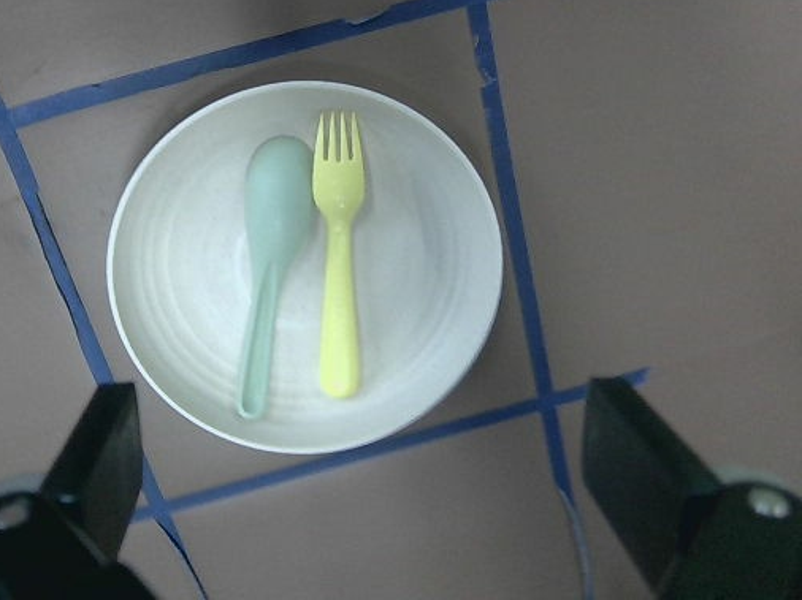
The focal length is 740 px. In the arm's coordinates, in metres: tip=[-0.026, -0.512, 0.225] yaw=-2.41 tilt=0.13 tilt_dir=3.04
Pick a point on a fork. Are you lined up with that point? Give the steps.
Fork: pixel (338, 165)
Where the gripper would land: (300, 161)
Error right in the image ≈ 0.018 m
Error up in the image ≈ 0.001 m
Image right, in the arm's axes = (cos(yaw), sin(yaw)) = (cos(-2.41), sin(-2.41)) = (-0.744, -0.668)
Image up, in the arm's axes = (-sin(yaw), cos(yaw)) = (0.668, -0.744)
Move = error right × image right + error up × image up = 0.018 × (-0.744, -0.668) + 0.001 × (0.668, -0.744) = (-0.013, -0.013) m
New position = tip + move = (-0.026, -0.512) + (-0.013, -0.013) = (-0.039, -0.525) m
Distance to move = √((-0.013)² + (-0.013)²) = 0.018 m
Lined up (within 0.02 m)? 0.018 < 0.02, so yes
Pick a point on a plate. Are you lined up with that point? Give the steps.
Plate: pixel (427, 227)
Where the gripper would land: (300, 161)
Error right in the image ≈ 0.068 m
Error up in the image ≈ -0.040 m
Image right, in the arm's axes = (cos(yaw), sin(yaw)) = (cos(-2.41), sin(-2.41)) = (-0.744, -0.668)
Image up, in the arm's axes = (-sin(yaw), cos(yaw)) = (0.668, -0.744)
Move = error right × image right + error up × image up = 0.068 × (-0.744, -0.668) + (-0.040) × (0.668, -0.744) = (-0.077, -0.016) m
New position = tip + move = (-0.026, -0.512) + (-0.077, -0.016) = (-0.103, -0.528) m
Distance to move = √((-0.077)² + (-0.016)²) = 0.079 m
Lined up (within 0.02 m)? 0.079 ≥ 0.02, so no
